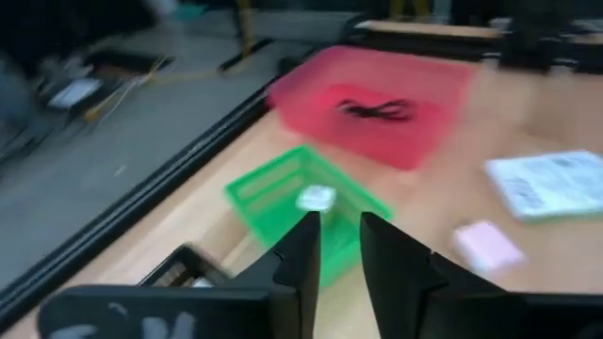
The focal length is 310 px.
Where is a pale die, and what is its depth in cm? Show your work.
Position in the image: (316, 199)
Endpoints: (297, 196), (335, 200)
Size in the image = sqrt((335 - 297)**2 + (200 - 196)**2) = 38 px
Actual size ~ 4.1 cm
Distance from the camera = focal length * actual size / size in the image = 310 * 4.1 / 38 = 33.4 cm
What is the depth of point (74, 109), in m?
2.449
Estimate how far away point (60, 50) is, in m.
2.974
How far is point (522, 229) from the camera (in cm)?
31.0
